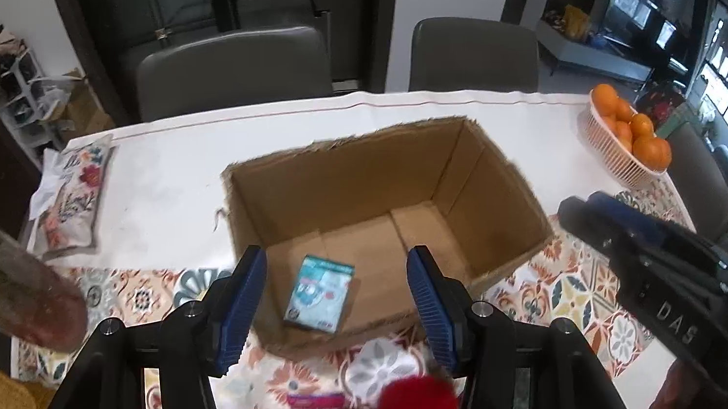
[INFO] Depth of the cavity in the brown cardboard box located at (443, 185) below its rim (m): 0.145 m
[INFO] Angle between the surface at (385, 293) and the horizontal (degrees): 3°
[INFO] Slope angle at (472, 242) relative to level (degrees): 89°
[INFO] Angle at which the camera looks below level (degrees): 58°
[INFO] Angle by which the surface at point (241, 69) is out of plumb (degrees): 26°
